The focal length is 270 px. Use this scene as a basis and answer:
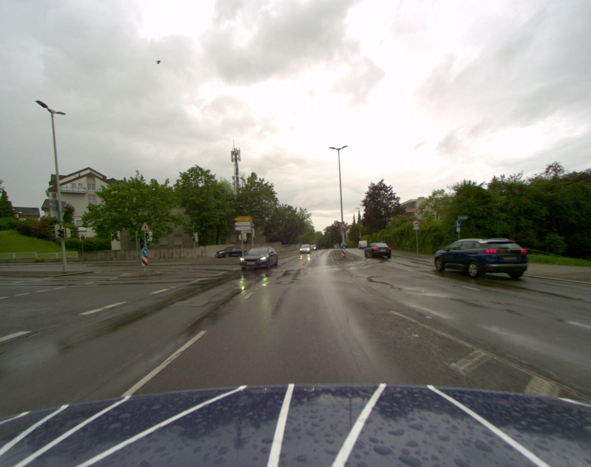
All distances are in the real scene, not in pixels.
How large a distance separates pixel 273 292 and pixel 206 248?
104 ft

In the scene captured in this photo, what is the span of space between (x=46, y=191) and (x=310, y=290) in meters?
99.7

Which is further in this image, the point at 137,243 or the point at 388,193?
the point at 388,193

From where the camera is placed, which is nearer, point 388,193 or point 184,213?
point 184,213

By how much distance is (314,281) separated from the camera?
468 inches

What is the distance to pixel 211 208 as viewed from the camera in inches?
1569

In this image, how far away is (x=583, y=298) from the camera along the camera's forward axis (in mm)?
7333

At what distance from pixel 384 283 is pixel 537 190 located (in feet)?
71.2

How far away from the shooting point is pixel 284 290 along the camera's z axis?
10.1 metres

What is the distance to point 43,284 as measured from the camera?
13159 mm

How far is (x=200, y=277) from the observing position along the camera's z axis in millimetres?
15208

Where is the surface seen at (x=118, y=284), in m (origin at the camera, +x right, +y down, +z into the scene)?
(-8.61, 2.49, 12.92)

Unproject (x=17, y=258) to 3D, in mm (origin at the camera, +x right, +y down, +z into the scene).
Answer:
(-30616, 2774, 29230)

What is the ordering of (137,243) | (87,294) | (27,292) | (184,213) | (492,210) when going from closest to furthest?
(87,294) → (27,292) → (492,210) → (137,243) → (184,213)

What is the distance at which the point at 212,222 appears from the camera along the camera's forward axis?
3883 centimetres

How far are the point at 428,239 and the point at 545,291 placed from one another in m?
18.9

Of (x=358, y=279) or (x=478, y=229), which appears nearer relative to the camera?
(x=358, y=279)

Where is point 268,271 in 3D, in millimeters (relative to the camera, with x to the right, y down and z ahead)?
(-1796, 2452, 17452)

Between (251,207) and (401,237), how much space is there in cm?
2298

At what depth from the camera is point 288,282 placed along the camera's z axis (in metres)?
12.1

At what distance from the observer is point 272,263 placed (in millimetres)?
19116

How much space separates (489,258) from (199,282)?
12219 millimetres

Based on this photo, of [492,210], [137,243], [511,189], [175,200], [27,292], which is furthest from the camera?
[137,243]
